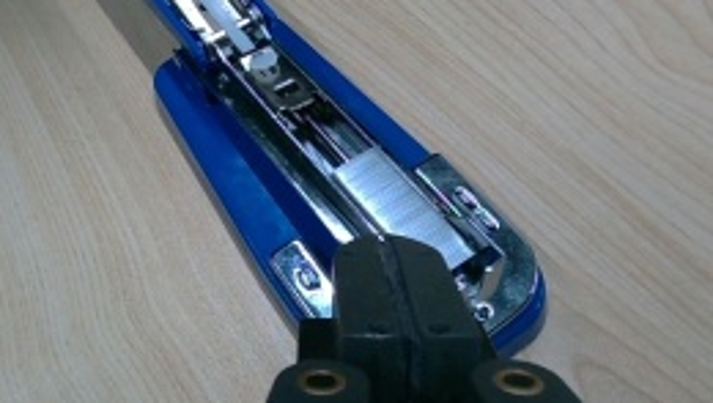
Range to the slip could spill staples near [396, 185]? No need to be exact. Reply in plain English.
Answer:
Its depth is about 13 centimeters.
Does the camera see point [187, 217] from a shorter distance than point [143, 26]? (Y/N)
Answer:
Y.
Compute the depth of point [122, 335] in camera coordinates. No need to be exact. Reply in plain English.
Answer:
The depth is 15 centimeters.
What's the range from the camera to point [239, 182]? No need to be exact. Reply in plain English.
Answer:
About 16 centimeters.
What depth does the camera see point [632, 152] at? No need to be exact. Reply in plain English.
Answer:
18 centimeters from the camera.
